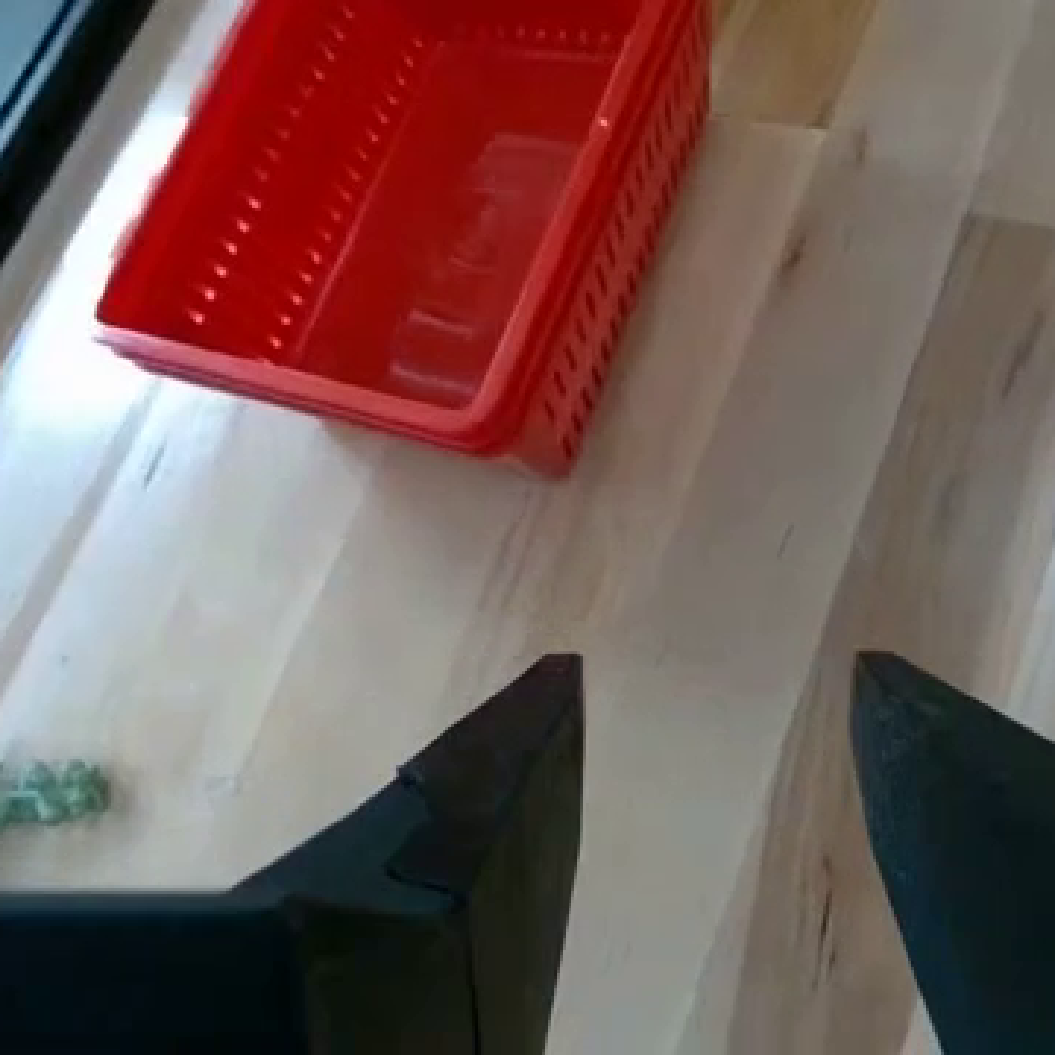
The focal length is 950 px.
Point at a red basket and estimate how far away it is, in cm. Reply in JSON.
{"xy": [391, 247], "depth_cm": 28.1}
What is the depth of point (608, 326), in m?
0.245
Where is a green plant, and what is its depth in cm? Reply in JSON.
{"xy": [54, 795], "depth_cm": 26.0}
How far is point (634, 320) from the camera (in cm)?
26.9
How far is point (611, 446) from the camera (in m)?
0.259
